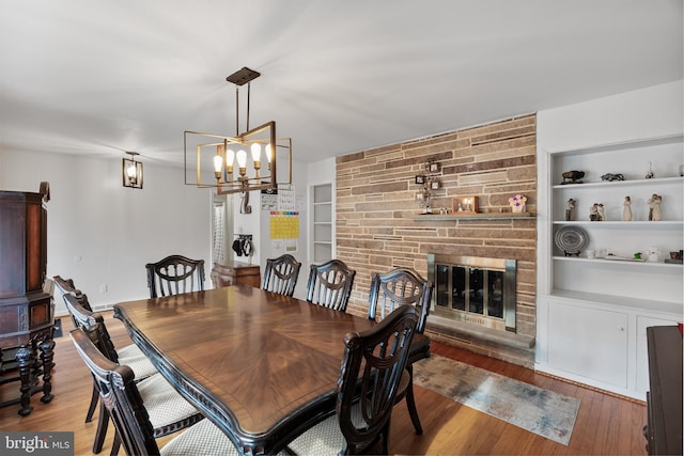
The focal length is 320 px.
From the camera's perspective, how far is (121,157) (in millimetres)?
4797

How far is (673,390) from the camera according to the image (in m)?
0.98

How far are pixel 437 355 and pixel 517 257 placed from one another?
1.28 metres

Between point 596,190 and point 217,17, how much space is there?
330 cm

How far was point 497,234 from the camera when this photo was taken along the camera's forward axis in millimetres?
3236

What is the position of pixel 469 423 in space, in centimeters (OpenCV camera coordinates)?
(89, 136, 224)

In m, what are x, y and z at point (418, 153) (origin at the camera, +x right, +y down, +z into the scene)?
(0.93, -0.91, 3.89)

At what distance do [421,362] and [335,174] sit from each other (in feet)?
9.65

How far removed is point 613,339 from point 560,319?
1.23 feet

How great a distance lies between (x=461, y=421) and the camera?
2.26 meters

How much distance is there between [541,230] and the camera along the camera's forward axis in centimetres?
297

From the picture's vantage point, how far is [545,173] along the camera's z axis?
115 inches

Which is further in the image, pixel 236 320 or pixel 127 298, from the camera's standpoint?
pixel 127 298

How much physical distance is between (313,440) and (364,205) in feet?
11.2

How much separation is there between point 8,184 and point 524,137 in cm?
630

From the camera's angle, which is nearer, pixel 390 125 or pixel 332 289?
pixel 332 289

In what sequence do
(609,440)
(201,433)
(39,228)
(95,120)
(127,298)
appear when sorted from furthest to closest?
1. (127,298)
2. (95,120)
3. (39,228)
4. (609,440)
5. (201,433)

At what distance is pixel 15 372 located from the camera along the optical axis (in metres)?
2.82

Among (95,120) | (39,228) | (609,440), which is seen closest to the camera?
(609,440)

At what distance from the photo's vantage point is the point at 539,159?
297 cm

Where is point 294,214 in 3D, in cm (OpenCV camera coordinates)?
(-78, -23, 523)

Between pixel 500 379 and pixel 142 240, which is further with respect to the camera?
pixel 142 240

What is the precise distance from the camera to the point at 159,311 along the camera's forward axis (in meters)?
2.32
